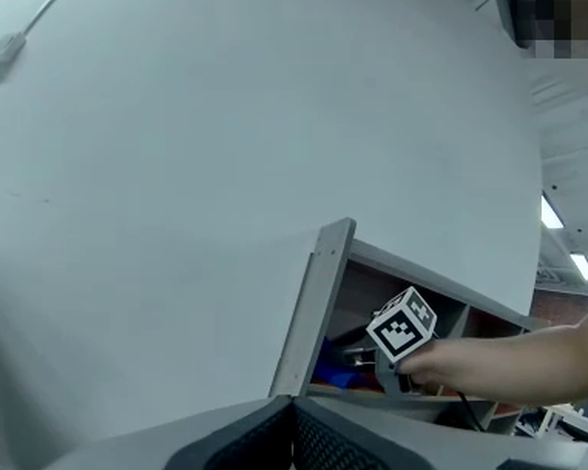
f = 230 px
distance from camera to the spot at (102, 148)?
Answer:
39.5cm
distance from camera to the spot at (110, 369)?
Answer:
33.8cm
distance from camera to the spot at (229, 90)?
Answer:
47.2cm
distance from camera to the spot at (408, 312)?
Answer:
28.6cm
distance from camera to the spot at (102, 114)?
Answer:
40.2cm
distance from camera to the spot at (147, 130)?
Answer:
42.2cm
